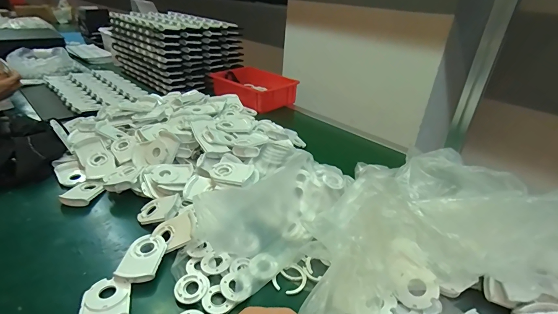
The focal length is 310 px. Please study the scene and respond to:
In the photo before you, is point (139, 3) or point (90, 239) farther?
point (139, 3)

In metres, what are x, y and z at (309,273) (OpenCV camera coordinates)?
(0.047, 0.180, 0.479)

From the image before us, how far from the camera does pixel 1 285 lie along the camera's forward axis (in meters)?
0.437

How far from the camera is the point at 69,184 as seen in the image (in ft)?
2.124

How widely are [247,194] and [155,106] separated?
20.72 inches

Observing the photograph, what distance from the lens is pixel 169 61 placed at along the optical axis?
45.69 inches

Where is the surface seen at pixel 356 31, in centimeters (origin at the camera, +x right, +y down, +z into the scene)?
(37.5, -60.4, 149.4)

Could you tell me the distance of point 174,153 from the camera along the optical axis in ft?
2.212

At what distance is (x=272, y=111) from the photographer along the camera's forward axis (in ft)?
3.779

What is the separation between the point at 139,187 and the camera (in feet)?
2.080

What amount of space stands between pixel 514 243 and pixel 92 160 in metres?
0.779

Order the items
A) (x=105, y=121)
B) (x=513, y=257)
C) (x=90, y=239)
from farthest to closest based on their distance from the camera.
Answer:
(x=105, y=121), (x=90, y=239), (x=513, y=257)

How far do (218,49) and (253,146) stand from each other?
780mm

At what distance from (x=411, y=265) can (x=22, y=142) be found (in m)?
0.805

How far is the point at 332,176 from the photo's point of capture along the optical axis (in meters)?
0.617

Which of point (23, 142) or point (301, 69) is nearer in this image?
point (23, 142)

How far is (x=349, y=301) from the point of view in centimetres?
38.9

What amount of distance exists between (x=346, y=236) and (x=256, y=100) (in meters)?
0.772

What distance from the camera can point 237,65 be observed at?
136.5 cm

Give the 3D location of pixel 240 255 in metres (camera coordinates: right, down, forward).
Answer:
(-0.062, 0.157, 0.494)

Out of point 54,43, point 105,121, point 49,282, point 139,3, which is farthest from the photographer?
point 139,3

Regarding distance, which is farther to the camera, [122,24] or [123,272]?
[122,24]

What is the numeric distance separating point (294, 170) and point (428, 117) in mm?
865
